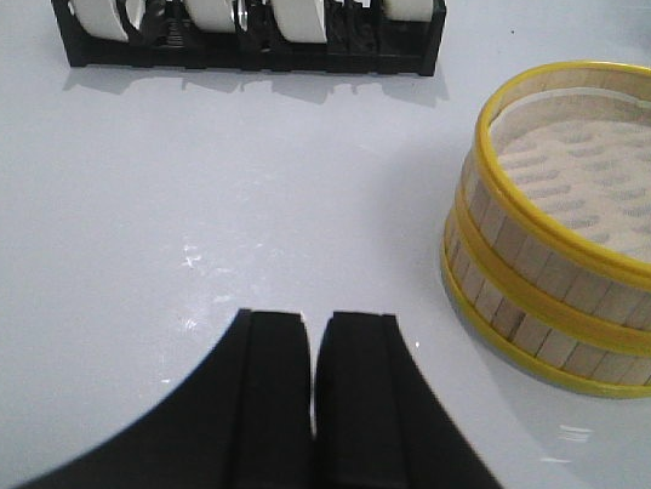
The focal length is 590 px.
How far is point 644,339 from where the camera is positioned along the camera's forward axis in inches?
14.39

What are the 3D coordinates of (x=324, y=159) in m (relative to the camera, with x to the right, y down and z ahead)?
(-0.001, -0.081, 0.564)

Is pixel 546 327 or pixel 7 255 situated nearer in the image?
pixel 546 327

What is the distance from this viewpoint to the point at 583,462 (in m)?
0.389

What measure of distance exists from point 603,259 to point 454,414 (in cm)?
14.5

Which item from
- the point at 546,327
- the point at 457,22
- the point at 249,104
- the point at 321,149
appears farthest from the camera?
the point at 457,22

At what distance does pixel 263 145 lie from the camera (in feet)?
1.879

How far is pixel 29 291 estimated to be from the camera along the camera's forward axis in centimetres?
45.0

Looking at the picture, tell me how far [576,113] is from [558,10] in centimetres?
37.1

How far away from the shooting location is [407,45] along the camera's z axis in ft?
2.113

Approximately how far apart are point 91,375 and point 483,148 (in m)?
0.303

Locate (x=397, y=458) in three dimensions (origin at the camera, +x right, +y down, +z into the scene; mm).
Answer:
(9, 28, 79)

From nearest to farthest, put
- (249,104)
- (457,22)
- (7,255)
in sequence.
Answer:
1. (7,255)
2. (249,104)
3. (457,22)

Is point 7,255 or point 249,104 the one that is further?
point 249,104

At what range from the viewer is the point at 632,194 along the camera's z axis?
42.1cm

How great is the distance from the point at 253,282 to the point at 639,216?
0.913 ft

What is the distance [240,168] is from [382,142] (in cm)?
14.3

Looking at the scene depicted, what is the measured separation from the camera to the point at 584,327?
0.372 m

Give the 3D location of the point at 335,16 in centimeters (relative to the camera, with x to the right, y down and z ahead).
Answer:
(1.1, -26.4, 68.1)

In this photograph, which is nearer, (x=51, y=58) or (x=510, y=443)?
(x=510, y=443)

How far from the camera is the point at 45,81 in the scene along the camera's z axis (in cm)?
61.8

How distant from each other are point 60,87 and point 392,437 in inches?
24.91

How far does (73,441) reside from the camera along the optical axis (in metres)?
0.380
